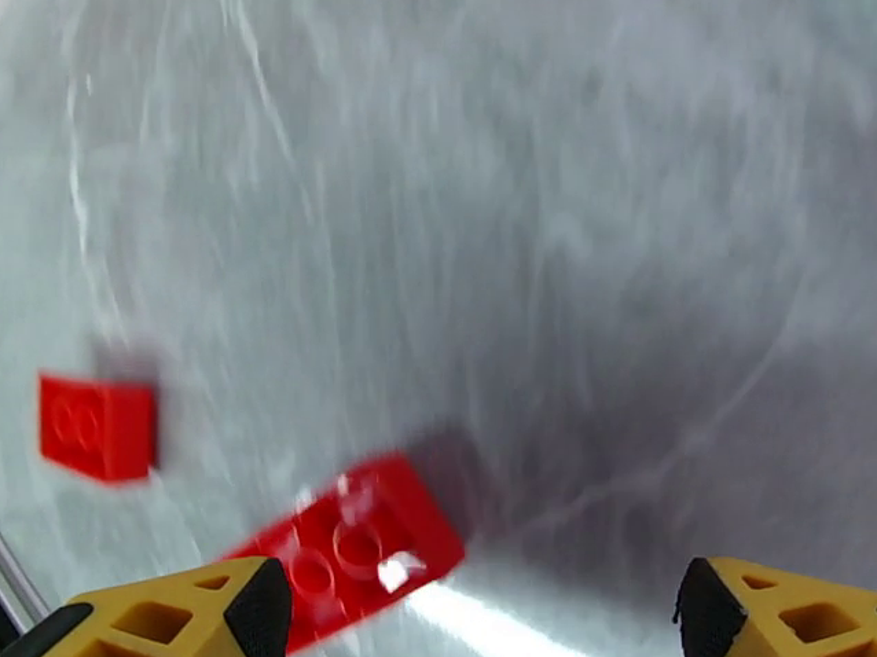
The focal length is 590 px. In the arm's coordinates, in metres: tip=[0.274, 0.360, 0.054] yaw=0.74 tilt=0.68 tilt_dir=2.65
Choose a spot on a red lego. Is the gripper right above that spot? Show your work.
Red lego: at (95, 424)
Spot straight below the gripper: (536, 536)
Offset right in the picture ≈ -0.135 m
Offset up in the picture ≈ 0.021 m
Picture right, in the arm's axes = (cos(yaw), sin(yaw)) = (cos(0.74), sin(0.74)) = (0.738, 0.674)
Picture up, in the arm's axes = (-sin(yaw), cos(yaw)) = (-0.674, 0.738)
Move = offset right × picture right + offset up × picture up = -0.135 × (0.738, 0.674) + 0.021 × (-0.674, 0.738) = (-0.114, -0.075) m
Target = tip + move = (0.274, 0.360) + (-0.114, -0.075) = (0.160, 0.285) m
Distance to move = √((-0.114)² + (-0.075)²) = 0.136 m
Lined up (within 0.02 m)? 0.136 ≥ 0.02, so no
